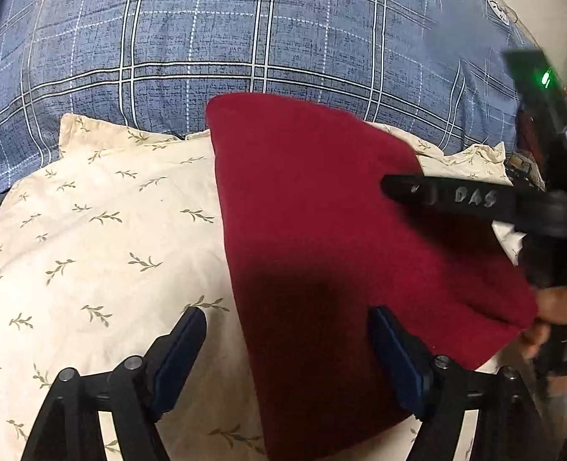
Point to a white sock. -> I can't see the white sock here.
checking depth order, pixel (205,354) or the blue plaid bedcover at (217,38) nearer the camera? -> pixel (205,354)
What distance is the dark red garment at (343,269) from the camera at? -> 0.132 m
